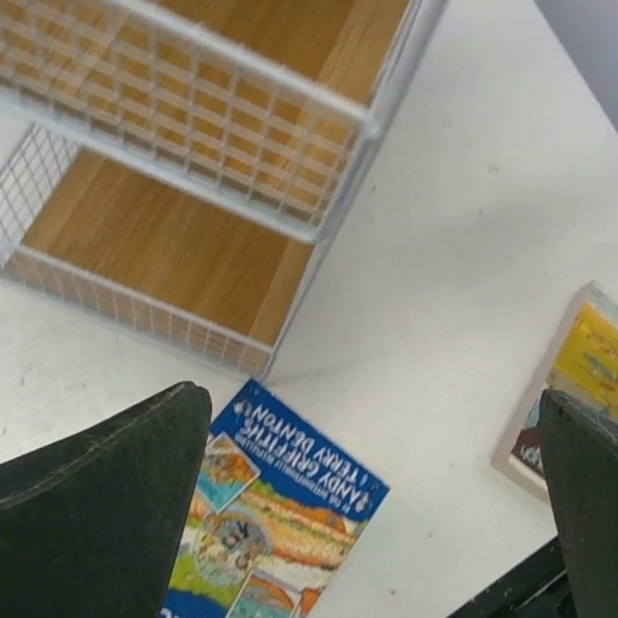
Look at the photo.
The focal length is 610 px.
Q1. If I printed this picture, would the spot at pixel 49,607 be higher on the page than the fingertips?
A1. no

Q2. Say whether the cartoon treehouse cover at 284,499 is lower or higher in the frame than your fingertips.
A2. lower

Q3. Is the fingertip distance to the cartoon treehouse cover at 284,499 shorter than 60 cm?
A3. yes

